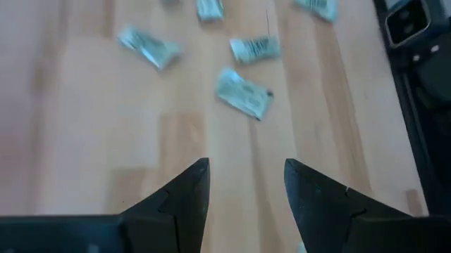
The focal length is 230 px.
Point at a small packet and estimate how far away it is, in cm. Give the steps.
Pixel: (248, 97)
Opposite edges: (217, 79), (268, 107)
Apparent size = sqrt((268 - 217)**2 + (107 - 79)**2) = 58 px
Physical size ~ 5.8 cm
Depth = focal length * physical size / apparent size = 230 * 5.8 / 58 = 23.0 cm
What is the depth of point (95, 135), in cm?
19.9
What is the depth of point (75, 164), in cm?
19.0
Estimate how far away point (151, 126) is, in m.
0.209
